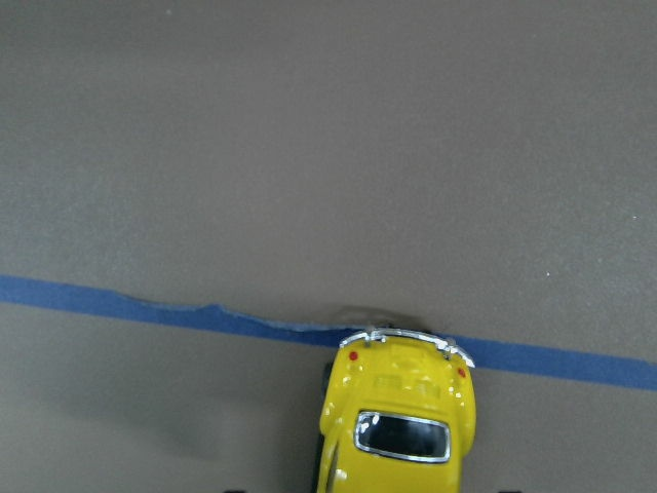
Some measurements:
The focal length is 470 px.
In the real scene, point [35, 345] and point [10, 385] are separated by 2 centimetres, point to point.
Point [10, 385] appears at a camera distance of 19 centimetres.
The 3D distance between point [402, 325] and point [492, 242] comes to 4 centimetres.
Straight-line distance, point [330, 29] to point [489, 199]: 8 centimetres.
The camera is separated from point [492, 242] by 16 centimetres.
